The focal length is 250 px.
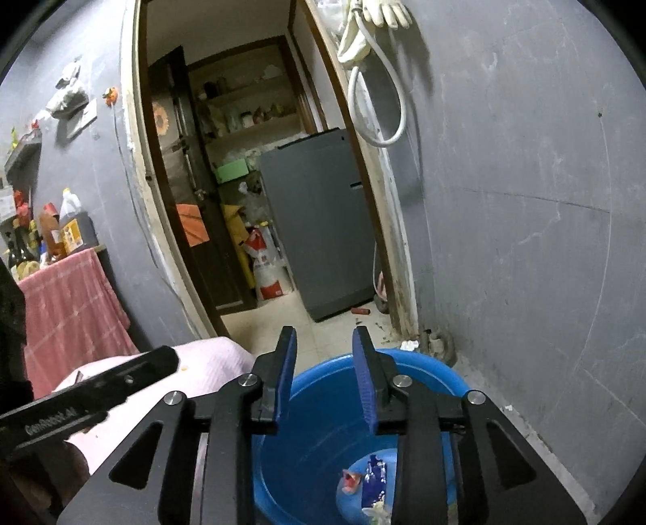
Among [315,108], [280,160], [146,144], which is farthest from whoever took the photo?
[315,108]

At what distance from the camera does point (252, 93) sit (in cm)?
161.4

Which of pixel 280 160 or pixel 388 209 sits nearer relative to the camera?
pixel 388 209

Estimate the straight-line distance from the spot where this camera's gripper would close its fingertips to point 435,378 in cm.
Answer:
21.8

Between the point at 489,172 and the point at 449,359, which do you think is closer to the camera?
the point at 489,172

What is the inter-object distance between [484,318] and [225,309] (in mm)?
1553

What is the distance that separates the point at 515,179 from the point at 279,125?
184.4 centimetres

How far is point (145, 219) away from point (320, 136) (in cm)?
79.4

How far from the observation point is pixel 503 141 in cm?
33.6

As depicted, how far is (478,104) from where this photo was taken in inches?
13.70

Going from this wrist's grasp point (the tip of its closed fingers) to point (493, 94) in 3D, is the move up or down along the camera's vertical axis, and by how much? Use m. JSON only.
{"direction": "up", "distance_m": 0.371}

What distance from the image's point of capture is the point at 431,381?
26.8cm

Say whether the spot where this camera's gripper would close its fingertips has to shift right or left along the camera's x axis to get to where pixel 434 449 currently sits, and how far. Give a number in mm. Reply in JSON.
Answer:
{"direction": "right", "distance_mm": 28}

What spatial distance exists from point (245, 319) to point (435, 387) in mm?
1428

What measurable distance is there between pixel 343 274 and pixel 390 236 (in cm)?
43.4

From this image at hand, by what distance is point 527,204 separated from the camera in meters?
0.34

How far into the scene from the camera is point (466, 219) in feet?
1.83

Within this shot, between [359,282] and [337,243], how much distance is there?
235mm

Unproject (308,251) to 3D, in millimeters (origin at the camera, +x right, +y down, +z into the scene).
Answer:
(-55, -80, 1128)

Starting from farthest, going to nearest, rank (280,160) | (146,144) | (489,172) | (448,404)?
1. (280,160)
2. (146,144)
3. (489,172)
4. (448,404)

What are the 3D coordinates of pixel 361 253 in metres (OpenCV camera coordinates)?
(0.198, -0.075, 1.181)

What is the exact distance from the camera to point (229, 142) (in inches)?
67.13

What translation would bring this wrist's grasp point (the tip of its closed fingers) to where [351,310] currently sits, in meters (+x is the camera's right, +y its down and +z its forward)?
(0.155, 0.175, 1.130)

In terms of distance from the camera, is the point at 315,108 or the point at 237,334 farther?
the point at 315,108

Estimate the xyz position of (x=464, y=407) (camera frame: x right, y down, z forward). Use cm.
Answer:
(4.7, 4.5, 6.2)

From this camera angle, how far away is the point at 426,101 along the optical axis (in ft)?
1.66

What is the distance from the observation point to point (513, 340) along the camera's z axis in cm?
47.0
